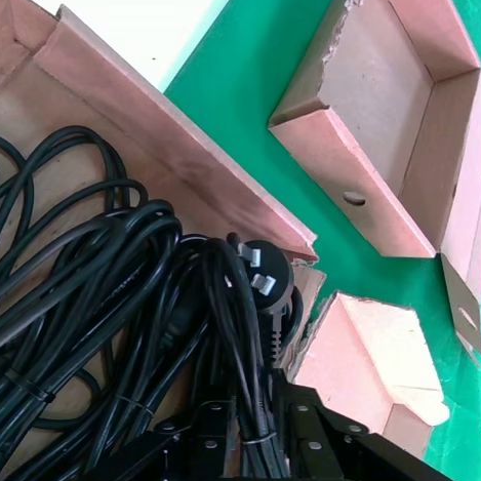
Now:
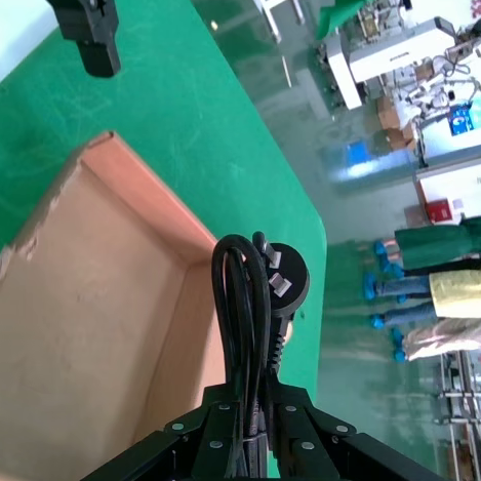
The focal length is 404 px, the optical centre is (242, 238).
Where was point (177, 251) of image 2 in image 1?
[427, 66]
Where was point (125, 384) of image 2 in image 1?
[391, 160]
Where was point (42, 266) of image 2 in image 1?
[342, 38]
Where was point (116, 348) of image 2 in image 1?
[385, 128]
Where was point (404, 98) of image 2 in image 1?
out of view
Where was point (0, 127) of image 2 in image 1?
out of view
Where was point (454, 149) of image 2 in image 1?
out of view
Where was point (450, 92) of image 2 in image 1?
out of view
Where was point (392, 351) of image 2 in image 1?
out of view
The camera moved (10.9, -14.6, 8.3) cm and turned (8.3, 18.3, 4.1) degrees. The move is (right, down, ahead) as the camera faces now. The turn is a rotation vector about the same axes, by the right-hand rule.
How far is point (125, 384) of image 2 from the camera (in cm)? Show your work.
In image 1: (391, 160)
Lens distortion: small
With the camera's turn undone = (391, 160) rotated by (-8.3, -18.3, -4.1) degrees = (251, 218)
Disparity in y = 218 - 384 = -166 px
Pixels from centre = 218 - 238 = -20 px
Depth = (focal length * move down - pixels from centre * move ahead) / disparity = (404 * (-14.6) - (-20) * 8.3) / (-166) = (-5898.4 - (-166)) / (-166) = -5732.4 / (-166) = 34.5 cm
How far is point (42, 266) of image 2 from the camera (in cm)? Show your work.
In image 1: (342, 38)
Lens distortion: small
With the camera's turn undone = (342, 38) rotated by (-8.3, -18.3, -4.1) degrees = (198, 108)
Disparity in y = 108 - 266 = -158 px
Pixels from centre = 108 - 238 = -130 px
Depth = (focal length * move down - pixels from centre * move ahead) / disparity = (404 * (-14.6) - (-130) * 8.3) / (-158) = (-5898.4 - (-1079)) / (-158) = -4819.4 / (-158) = 30.5 cm
